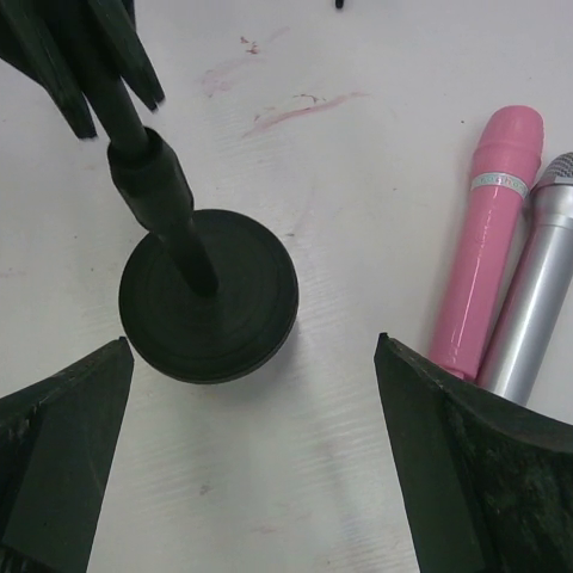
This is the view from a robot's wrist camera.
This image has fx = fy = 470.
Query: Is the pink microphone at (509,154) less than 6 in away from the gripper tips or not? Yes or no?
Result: no
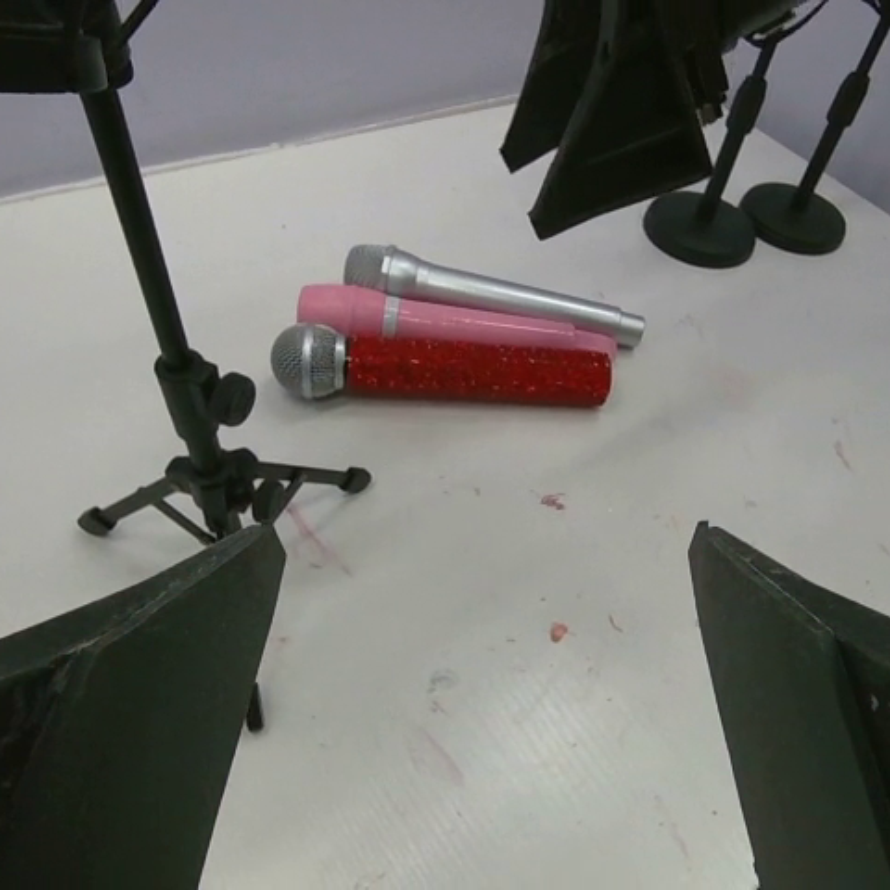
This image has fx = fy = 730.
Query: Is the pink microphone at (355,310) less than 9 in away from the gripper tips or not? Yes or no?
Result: no
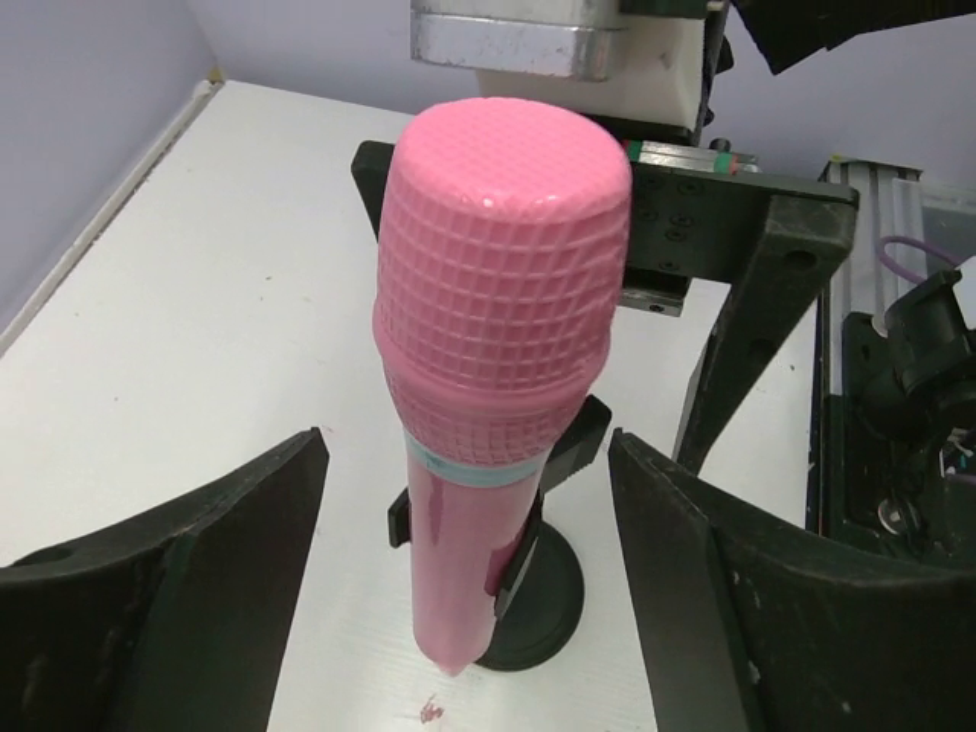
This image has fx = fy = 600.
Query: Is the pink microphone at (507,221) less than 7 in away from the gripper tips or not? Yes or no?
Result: yes
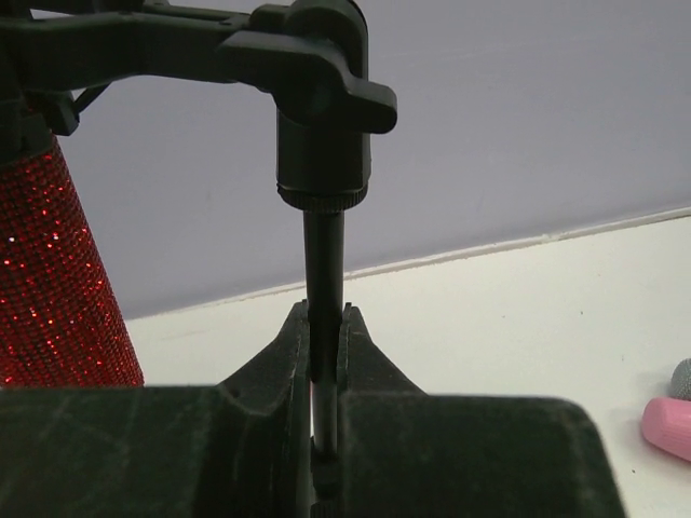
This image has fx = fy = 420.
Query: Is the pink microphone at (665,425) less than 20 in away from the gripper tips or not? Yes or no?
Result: yes
